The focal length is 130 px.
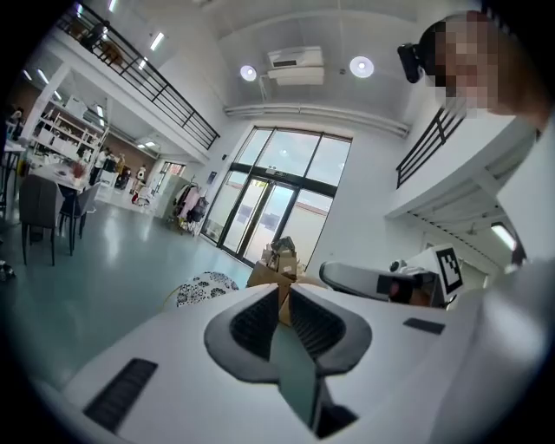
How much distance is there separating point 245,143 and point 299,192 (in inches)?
114.65

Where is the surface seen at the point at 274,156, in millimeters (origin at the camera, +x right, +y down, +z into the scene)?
(-167, -2032, 3848)

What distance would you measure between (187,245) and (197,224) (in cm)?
102.8

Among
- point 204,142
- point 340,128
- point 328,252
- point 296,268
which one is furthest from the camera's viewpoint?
point 204,142

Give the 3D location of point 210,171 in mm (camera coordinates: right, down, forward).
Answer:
(-2413, -1743, 4077)

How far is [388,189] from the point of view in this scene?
2.421 m

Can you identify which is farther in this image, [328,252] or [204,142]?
[204,142]

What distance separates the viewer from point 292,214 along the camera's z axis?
329.7 cm

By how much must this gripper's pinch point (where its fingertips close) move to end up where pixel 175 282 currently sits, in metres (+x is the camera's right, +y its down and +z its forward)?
(-1.534, 0.842, 1.408)

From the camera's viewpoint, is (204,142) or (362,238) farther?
(204,142)

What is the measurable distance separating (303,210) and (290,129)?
2.882 m

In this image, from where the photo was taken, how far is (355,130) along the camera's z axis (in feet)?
9.497

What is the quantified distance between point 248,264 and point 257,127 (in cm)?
485.5

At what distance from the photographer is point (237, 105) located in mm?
4048

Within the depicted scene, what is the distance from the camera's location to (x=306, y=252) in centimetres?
298.9

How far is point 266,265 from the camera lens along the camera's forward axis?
2336 millimetres

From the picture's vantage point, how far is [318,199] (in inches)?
125.52

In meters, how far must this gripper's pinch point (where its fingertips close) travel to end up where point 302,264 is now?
2.921

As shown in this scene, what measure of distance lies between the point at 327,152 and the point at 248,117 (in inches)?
131.88

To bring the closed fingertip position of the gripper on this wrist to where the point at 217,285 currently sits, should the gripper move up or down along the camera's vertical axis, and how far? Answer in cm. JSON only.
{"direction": "down", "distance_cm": 34.2}

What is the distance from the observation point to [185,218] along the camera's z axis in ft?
10.818

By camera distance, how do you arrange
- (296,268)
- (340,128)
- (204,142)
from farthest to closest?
(204,142)
(340,128)
(296,268)

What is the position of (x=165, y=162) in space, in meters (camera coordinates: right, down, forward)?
(-6.680, -3.433, 5.809)

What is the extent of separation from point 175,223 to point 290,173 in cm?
393.3

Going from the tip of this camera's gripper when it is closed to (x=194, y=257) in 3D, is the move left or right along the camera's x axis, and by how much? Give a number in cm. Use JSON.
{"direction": "left", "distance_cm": 186.3}

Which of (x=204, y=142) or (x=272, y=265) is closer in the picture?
(x=272, y=265)

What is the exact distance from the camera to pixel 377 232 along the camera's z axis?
7.712ft
